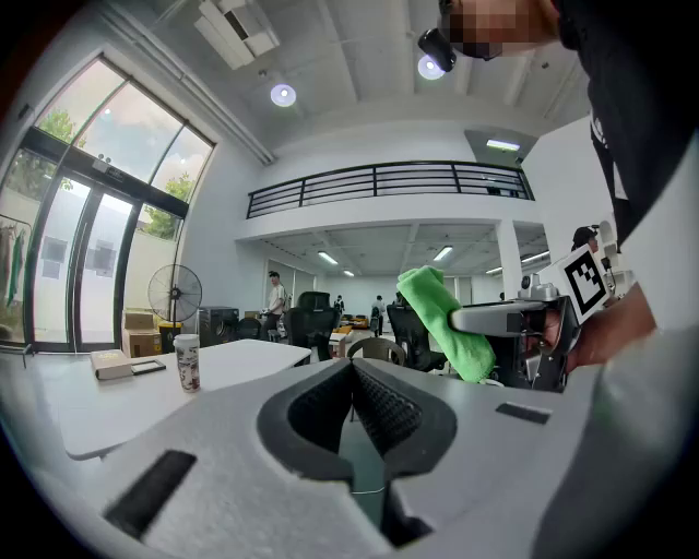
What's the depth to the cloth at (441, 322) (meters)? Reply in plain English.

In camera coordinates, the cloth at (441, 322) has a depth of 0.16 metres.

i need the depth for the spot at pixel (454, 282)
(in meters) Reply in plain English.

The scene depth at the spot at pixel (454, 282) is 5.76 metres.

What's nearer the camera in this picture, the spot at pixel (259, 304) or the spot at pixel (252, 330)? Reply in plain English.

In this photo, of the spot at pixel (259, 304) and the spot at pixel (252, 330), the one closer to the camera is the spot at pixel (252, 330).

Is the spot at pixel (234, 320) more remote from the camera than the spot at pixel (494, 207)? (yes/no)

Yes.

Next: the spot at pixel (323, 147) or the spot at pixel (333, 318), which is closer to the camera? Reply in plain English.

Of the spot at pixel (333, 318) and the spot at pixel (323, 147), the one nearer the lens is the spot at pixel (333, 318).

